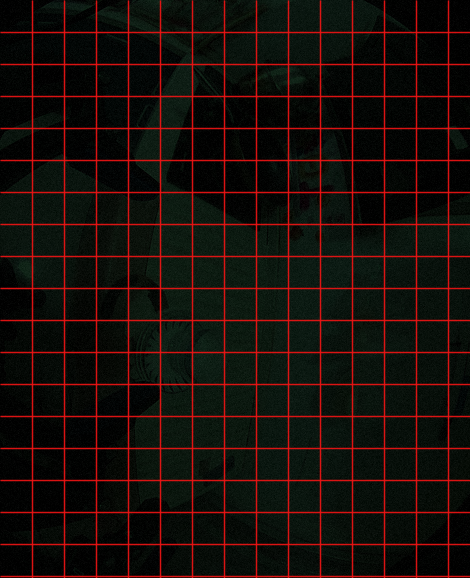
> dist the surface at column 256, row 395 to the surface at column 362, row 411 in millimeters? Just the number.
413
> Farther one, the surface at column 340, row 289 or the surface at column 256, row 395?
surface at column 256, row 395
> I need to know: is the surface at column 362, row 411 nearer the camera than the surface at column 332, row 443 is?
Yep
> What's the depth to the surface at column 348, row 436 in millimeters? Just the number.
528
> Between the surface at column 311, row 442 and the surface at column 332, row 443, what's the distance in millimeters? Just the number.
78
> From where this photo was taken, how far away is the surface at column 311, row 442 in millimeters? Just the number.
602
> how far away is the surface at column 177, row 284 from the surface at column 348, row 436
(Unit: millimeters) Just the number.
695
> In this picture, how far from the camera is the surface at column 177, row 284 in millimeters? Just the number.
533
